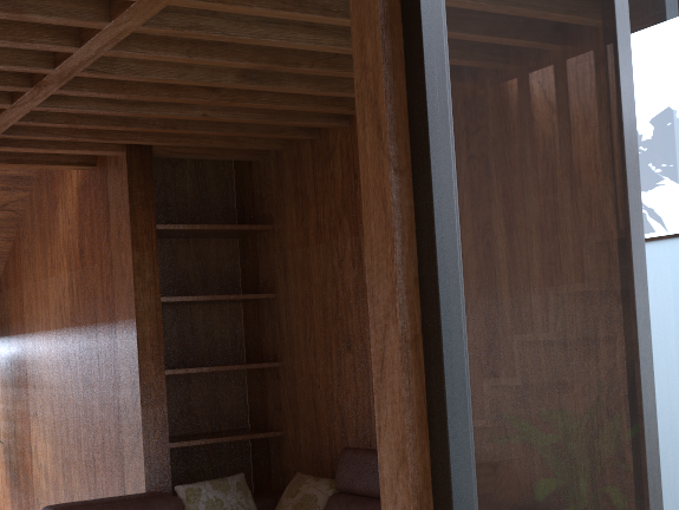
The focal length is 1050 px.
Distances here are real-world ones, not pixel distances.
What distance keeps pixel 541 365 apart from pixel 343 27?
2.22 metres

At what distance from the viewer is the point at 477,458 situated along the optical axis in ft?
6.51

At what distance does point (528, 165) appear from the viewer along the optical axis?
6.14 feet

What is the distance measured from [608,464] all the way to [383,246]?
2.06 feet

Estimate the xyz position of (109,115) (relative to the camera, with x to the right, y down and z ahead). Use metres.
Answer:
(-1.05, -0.64, 4.76)

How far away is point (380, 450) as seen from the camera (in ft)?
6.90

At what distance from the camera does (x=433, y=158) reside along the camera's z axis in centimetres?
206

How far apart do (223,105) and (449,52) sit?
8.46 feet

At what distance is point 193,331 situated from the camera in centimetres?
591

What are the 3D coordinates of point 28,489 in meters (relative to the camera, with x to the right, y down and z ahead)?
(-2.11, 1.59, 6.92)

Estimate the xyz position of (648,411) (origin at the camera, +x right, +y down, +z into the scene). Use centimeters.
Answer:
(48, 24, 165)

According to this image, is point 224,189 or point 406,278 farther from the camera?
point 224,189

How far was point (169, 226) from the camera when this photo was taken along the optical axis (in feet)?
17.8

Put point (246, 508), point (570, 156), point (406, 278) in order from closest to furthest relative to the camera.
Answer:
1. point (570, 156)
2. point (406, 278)
3. point (246, 508)

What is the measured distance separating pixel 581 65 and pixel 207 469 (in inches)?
178

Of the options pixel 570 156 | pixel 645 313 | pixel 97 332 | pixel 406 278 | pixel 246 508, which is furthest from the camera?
pixel 97 332

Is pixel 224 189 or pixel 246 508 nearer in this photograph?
pixel 246 508

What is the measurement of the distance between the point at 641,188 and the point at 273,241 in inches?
165

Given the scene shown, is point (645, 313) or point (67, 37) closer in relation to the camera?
point (645, 313)

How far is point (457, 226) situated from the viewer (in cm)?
203

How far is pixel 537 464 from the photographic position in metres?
1.85

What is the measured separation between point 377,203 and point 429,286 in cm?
20

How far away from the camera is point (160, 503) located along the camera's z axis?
4895mm
